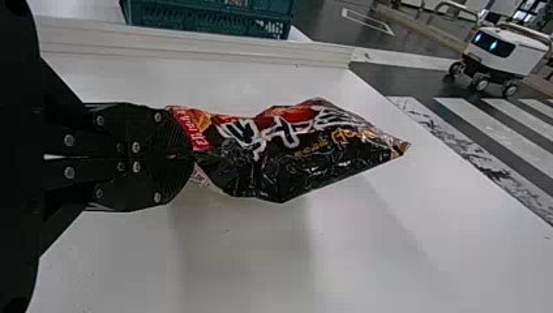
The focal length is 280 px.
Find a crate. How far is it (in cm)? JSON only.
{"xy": [240, 17], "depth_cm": 51.1}
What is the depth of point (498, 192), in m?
0.380
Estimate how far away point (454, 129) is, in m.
2.486
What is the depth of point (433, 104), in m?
2.860
